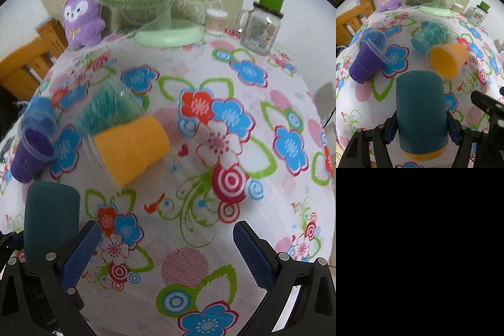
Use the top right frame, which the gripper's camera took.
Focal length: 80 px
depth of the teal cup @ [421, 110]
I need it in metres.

I'd say 0.078 m.

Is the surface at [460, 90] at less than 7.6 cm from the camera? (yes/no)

no

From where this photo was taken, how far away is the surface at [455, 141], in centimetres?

6.3 cm, roughly.

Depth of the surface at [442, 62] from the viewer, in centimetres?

About 16.1 cm.

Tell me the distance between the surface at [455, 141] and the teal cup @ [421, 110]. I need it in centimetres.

Somewhere around 5.2 cm.

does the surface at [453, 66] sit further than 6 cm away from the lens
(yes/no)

yes

